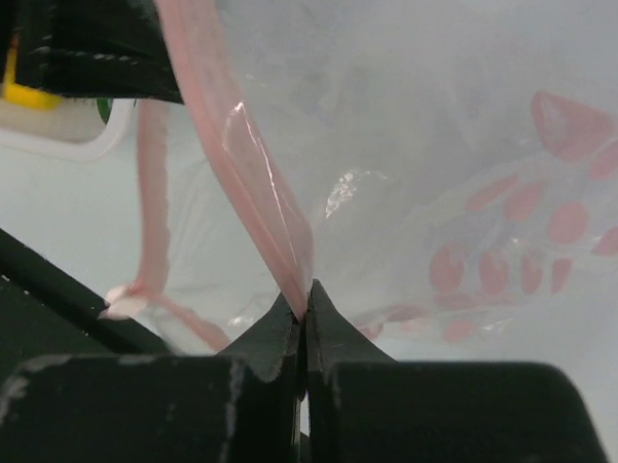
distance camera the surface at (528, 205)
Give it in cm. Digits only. 35.3
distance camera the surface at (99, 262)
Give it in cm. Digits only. 40.8
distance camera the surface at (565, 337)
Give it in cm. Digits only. 36.5
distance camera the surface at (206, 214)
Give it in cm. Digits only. 40.2
